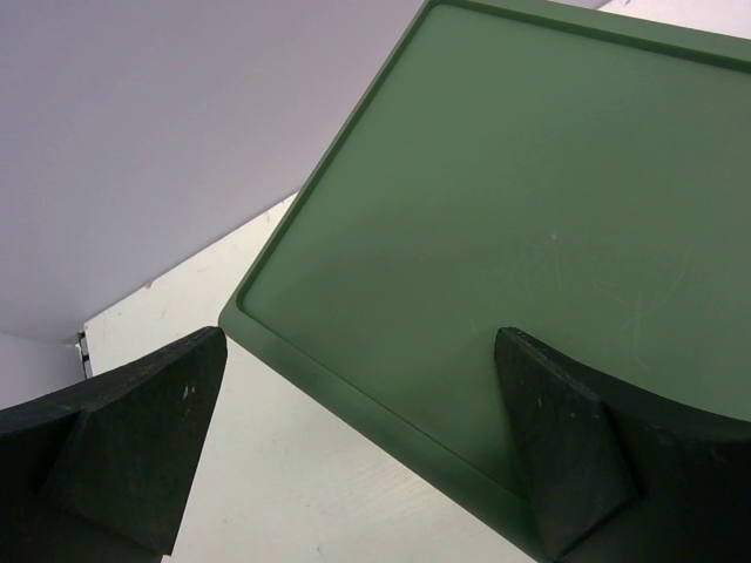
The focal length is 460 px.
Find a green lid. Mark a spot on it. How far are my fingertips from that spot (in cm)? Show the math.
Where the fingertips would meet: at (360, 338), depth ≈ 14.9 cm
Green lid: at (538, 170), depth ≈ 16.8 cm
Ahead = object depth - fingertip depth = 16.8 - 14.9 = 1.9 cm
Right of the fingertips ≈ 6.4 cm
Down from the fingertips ≈ -5.9 cm
Straight-line distance = √(ahead² + right² + down²) = √(1.9² + 6.4² + (-5.9)²) = 8.9 cm
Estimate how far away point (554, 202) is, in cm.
16.2
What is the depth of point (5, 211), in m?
0.339
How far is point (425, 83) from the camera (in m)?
0.193
